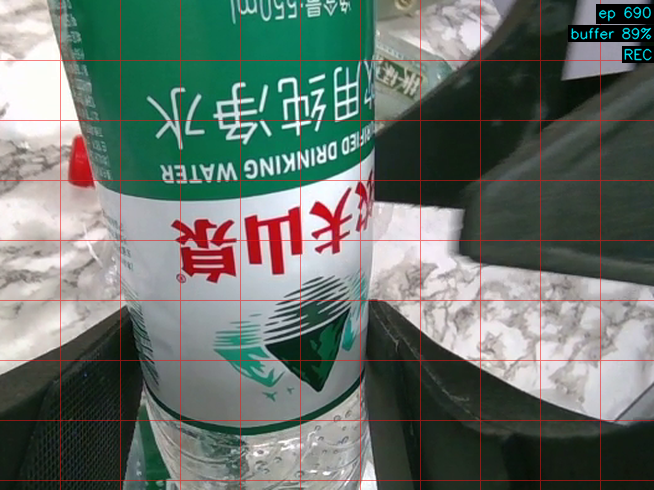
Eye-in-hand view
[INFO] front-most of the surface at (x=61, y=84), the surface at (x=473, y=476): surface at (x=473, y=476)
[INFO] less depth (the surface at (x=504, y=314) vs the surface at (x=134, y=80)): surface at (x=134, y=80)
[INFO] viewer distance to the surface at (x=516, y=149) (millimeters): 192
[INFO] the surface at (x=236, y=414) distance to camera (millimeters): 113
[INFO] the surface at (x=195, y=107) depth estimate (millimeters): 83
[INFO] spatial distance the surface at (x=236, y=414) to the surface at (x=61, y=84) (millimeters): 338
